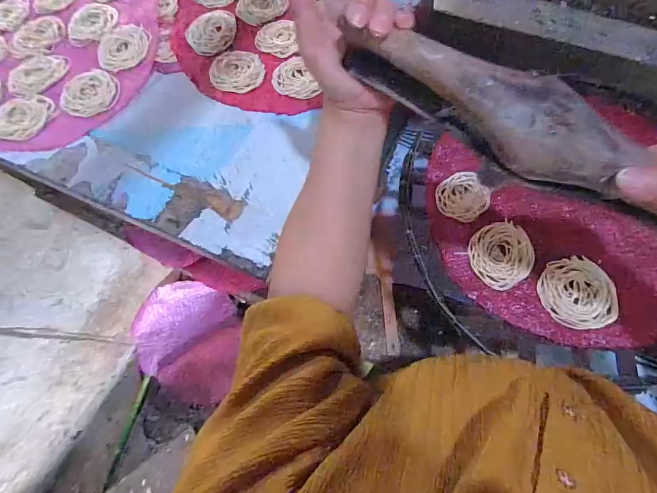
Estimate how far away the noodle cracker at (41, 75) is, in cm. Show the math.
Edge pixels: (9, 92), (64, 57)
Real size ≈ 9.1 cm
Size in pixels = sqrt((64 - 9)^2 + (92 - 57)^2) = 65 px
Focal length ≈ 380 px
Depth = focal length * real size / size in pixels = 380 * 9.1 / 65 = 53.2 cm
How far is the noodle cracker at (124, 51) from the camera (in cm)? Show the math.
Edge pixels: (97, 48), (149, 48)
Real size ≈ 7.5 cm
Size in pixels = 149 - 97 = 52 px
Depth = focal length * real size / size in pixels = 380 * 7.5 / 52 = 54.8 cm
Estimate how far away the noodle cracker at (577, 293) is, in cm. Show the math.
Edge pixels: (536, 293), (617, 293)
Real size ≈ 8.7 cm
Size in pixels = 617 - 536 = 81 px
Depth = focal length * real size / size in pixels = 380 * 8.7 / 81 = 40.8 cm
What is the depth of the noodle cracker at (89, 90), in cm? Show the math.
Edge pixels: (60, 95), (119, 95)
Real size ≈ 8.0 cm
Size in pixels = 119 - 60 = 59 px
Depth = focal length * real size / size in pixels = 380 * 8.0 / 59 = 51.5 cm
